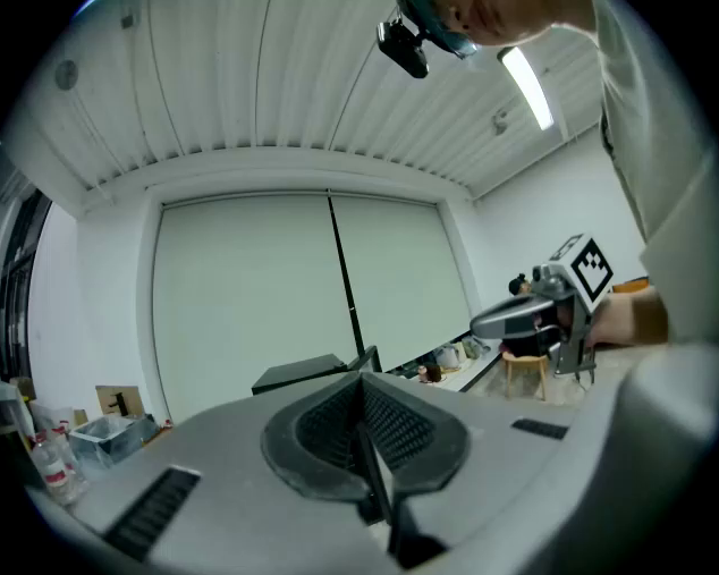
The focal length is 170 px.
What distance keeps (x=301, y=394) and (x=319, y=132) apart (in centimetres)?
209.0

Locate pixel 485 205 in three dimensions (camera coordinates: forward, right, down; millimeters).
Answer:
(2640, 2400, -1556)

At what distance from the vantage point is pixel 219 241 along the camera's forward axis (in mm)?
1257

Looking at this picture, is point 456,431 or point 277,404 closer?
point 456,431

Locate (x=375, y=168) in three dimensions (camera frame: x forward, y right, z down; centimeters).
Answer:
(184.2, 20.0, -145.7)

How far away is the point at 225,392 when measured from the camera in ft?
3.38

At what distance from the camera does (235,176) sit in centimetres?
119.9

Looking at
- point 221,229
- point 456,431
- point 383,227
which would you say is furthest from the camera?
point 383,227

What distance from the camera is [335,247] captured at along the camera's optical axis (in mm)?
1701

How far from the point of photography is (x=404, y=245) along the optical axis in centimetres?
207.0

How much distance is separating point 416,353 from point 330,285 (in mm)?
1210

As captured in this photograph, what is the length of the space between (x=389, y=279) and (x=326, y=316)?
80.6cm

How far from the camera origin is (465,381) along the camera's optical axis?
1.76 meters

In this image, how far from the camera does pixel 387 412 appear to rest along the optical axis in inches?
3.08

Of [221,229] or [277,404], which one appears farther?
[221,229]

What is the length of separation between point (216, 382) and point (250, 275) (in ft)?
3.09

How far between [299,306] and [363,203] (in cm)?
142.9

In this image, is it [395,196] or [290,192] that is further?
[395,196]

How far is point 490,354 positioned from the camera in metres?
2.05

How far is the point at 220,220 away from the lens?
1287mm

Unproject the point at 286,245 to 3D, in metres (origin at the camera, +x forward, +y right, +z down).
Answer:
(1.504, -0.682, -0.393)

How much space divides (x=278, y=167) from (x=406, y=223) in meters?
1.66

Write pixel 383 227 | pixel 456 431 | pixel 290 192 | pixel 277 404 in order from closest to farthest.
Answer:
pixel 456 431, pixel 277 404, pixel 290 192, pixel 383 227
